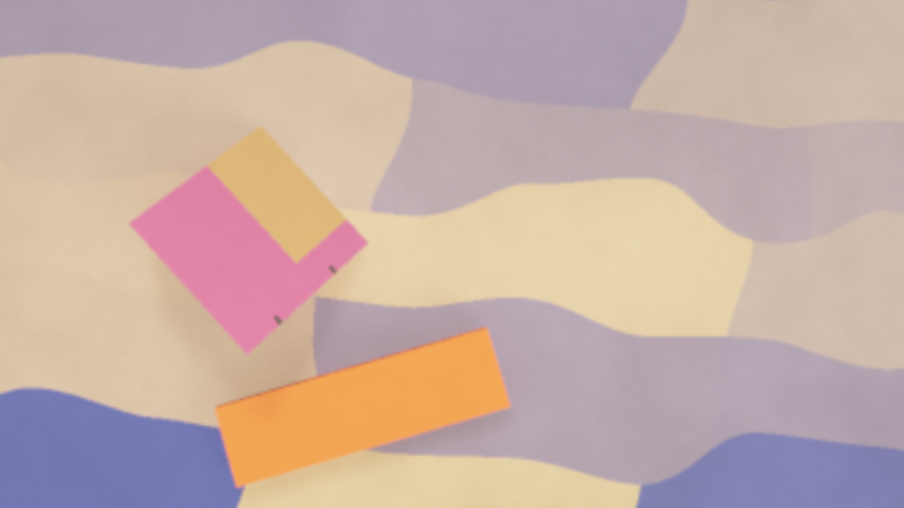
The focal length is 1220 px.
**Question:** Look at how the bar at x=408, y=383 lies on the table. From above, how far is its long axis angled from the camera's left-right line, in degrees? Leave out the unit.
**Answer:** 16

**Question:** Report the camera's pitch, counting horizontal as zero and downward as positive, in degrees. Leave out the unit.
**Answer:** 85

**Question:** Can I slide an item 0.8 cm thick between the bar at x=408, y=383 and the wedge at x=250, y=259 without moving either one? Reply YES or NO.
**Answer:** YES

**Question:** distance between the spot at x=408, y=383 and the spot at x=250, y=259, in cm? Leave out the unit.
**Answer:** 5.9

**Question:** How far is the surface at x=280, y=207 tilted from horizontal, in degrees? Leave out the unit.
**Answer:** 38

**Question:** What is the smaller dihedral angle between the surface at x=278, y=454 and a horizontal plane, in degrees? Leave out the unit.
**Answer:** 0

